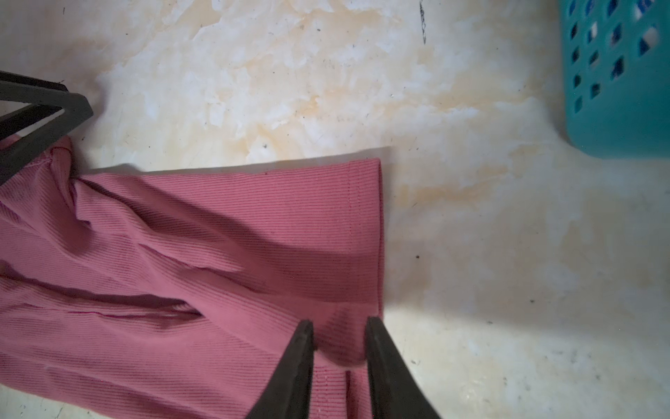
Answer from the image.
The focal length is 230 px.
**From the camera, how far is pixel (210, 57)?
A. 0.114 meters B. 0.183 meters**
B. 0.183 meters

**Tell which is farther away: pixel (74, 203) or pixel (553, 69).
A. pixel (553, 69) B. pixel (74, 203)**
B. pixel (74, 203)

**What's the depth to pixel (548, 88)?
A. 0.240 meters B. 0.125 meters**
B. 0.125 meters

**Calculate the distance from pixel (553, 69) to pixel (184, 369).
A. 0.138 meters B. 0.277 meters**
B. 0.277 meters

